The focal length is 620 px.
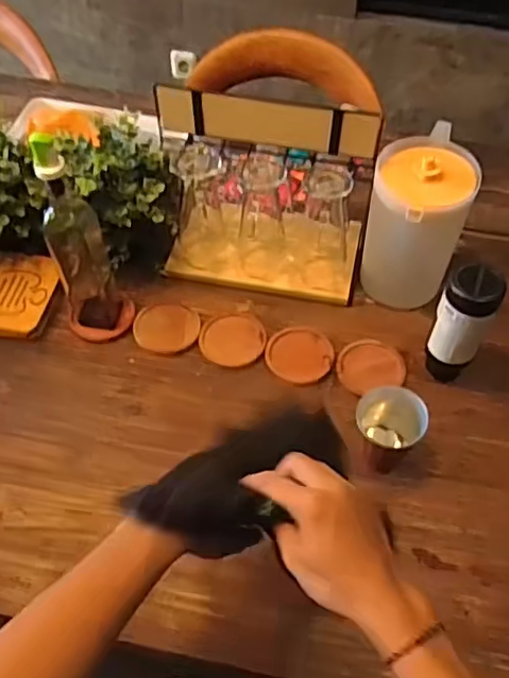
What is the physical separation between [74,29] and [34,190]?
1.333m

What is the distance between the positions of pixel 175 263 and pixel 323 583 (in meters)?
0.684

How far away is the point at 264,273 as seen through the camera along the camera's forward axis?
100.8 cm

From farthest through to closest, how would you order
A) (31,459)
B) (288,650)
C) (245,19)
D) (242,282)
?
(245,19)
(242,282)
(31,459)
(288,650)

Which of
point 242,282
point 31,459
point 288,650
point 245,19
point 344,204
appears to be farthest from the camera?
point 245,19

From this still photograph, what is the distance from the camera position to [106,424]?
863mm

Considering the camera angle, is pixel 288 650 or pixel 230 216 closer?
pixel 288 650

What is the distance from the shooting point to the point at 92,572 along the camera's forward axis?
41.2cm

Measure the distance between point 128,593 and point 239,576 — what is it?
0.344 m

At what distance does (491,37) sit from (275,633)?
5.712 ft

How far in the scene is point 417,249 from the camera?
938 mm

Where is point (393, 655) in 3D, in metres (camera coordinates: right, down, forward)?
(0.092, 0.209, 0.387)

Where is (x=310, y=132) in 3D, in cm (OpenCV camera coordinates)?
(7.6, -27.2, 86.2)

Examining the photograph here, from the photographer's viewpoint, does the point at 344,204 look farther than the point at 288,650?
Yes

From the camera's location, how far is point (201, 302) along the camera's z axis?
3.211ft

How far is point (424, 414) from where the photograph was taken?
29.53 inches

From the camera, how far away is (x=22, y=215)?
92.2 centimetres

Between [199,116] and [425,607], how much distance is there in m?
0.697

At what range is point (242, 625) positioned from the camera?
71.9cm

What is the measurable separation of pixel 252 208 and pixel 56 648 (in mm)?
649

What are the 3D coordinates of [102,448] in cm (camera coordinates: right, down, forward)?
(-20.6, 15.0, 84.0)

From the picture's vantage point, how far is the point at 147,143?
968mm

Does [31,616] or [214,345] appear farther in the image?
[214,345]
